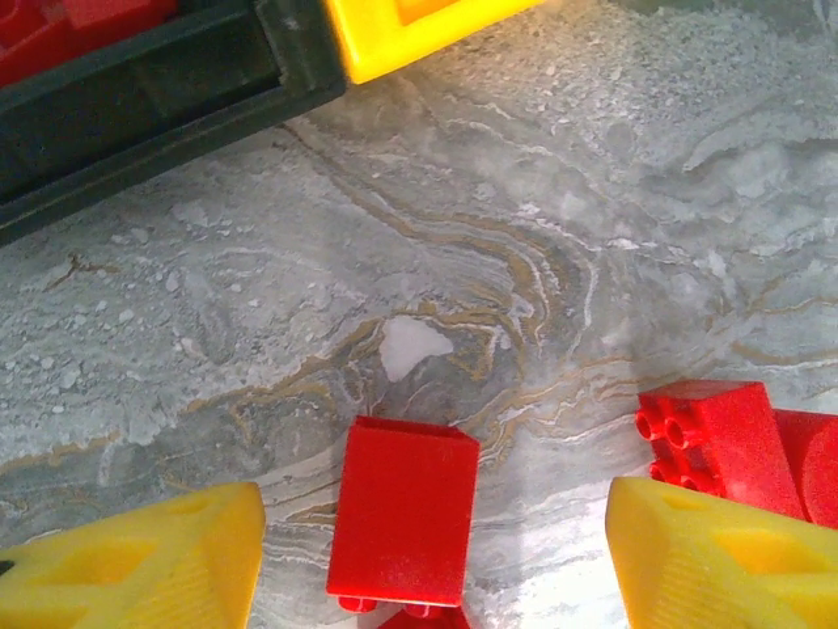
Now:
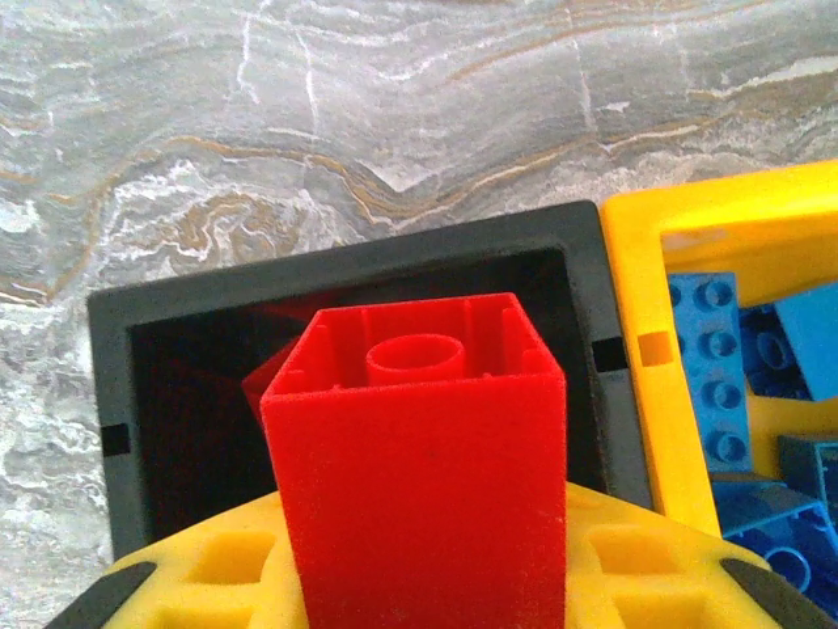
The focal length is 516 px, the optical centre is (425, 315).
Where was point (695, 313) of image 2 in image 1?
out of view
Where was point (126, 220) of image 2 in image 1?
out of view
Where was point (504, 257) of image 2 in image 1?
out of view
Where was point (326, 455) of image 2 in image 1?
moved
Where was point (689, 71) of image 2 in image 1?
out of view
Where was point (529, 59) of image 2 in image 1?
out of view
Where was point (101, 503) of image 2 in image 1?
out of view
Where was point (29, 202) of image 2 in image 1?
out of view
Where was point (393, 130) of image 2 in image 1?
out of view
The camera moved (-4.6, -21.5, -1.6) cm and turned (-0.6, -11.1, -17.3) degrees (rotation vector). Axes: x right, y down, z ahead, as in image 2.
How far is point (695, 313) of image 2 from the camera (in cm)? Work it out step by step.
Same point in image 1: out of view, so can't triangulate
Depth ~ 16.6 cm
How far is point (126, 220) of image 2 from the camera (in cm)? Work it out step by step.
Same point in image 1: out of view, so can't triangulate
Depth ~ 20.3 cm
